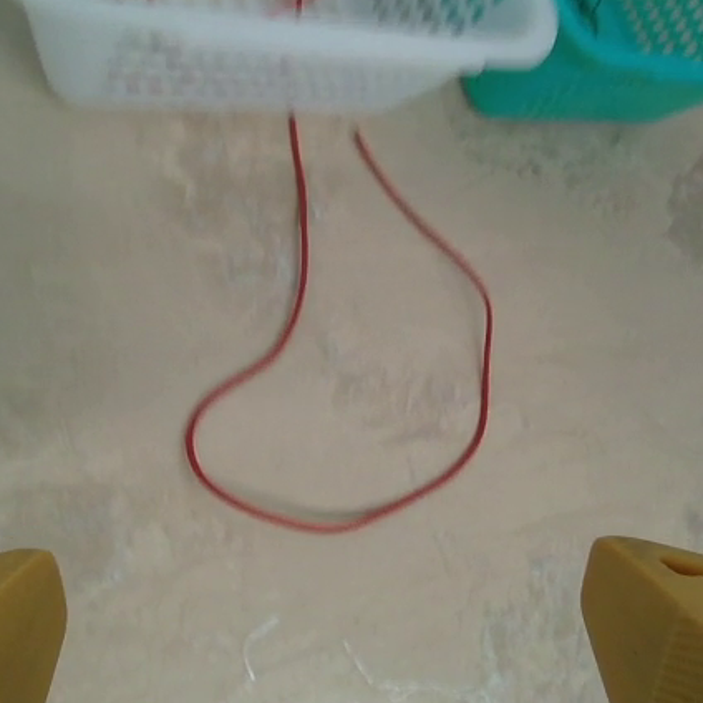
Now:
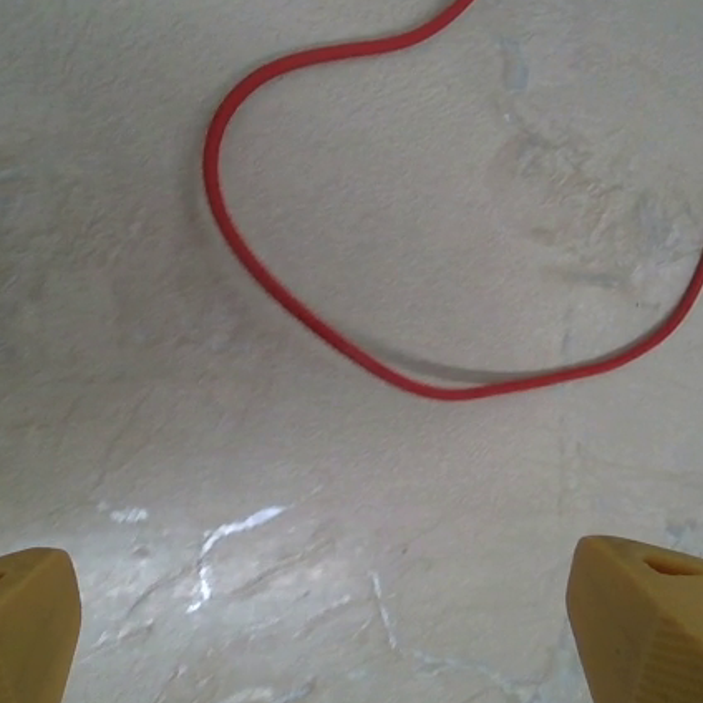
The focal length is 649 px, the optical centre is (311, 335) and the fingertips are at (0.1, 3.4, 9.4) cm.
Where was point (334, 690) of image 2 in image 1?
out of view
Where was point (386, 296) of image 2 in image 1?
[299, 487]
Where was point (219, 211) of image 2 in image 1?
[202, 475]
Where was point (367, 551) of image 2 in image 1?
[335, 628]
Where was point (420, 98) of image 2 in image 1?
[283, 384]
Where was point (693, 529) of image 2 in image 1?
[551, 559]
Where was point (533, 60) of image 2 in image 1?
[337, 340]
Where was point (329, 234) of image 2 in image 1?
[259, 466]
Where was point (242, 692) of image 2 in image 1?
out of view
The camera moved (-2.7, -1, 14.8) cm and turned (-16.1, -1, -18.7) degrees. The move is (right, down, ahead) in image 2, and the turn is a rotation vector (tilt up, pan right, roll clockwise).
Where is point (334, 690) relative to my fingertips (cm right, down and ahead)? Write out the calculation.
Match in image 1: out of view, so can't triangulate
Estimated depth ≈ 16.1 cm
Right of the camera = (x - centre x) * depth / focal length = (334 - 311) * 16.1 / 649 = 0.6 cm
Down from the camera = (y - centre y) * depth / focal length = (690 - 335) * 16.1 / 649 = 8.8 cm
From the fingertips = (right, down, depth) - fingertips = (0.6, 8.8, 16.1) - (0.1, 3.4, 9.4) = (0.5, 5.4, 6.7) cm
Between the fingers? no
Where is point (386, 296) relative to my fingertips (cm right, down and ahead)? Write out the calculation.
Match in image 1: (299, 487)
Lens distortion: small
Without the rotation = (299, 487) rotated by (16.1, 1, 18.7) degrees = (293, 295)
Disparity in x = 293 - 386 = -93 px
Pixels from centre = 293 - 311 = -18 px
Depth = (focal length * move right - pixels from centre * move ahead) / disparity = (649 * (-2.7) - (-18) * 14.8) / (-93) = (-1752.3 - (-266.4)) / (-93) = -1485.9 / (-93) = 16.0 cm
Right of the camera = (x - centre x) * depth / focal length = (386 - 311) * 16.0 / 649 = 1.8 cm
Down from the camera = (y - centre y) * depth / focal length = (296 - 335) * 16.0 / 649 = -1.0 cm
From the fingertips = (right, down, depth) - fingertips = (1.8, -1.0, 16.0) - (0.1, 3.4, 9.4) = (1.7, -4.4, 6.6) cm
Between the fingers? no
